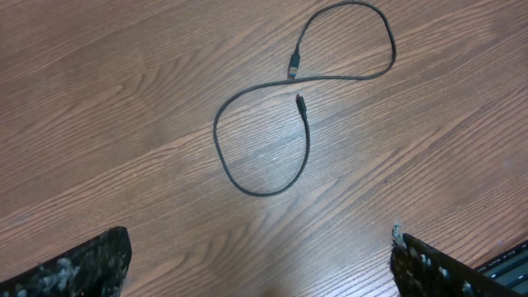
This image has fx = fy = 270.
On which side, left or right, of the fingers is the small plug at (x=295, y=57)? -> right
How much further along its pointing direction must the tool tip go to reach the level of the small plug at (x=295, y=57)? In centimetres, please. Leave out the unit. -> 38.0
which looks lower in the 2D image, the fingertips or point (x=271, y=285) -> point (x=271, y=285)
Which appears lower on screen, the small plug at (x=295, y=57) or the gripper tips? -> the gripper tips
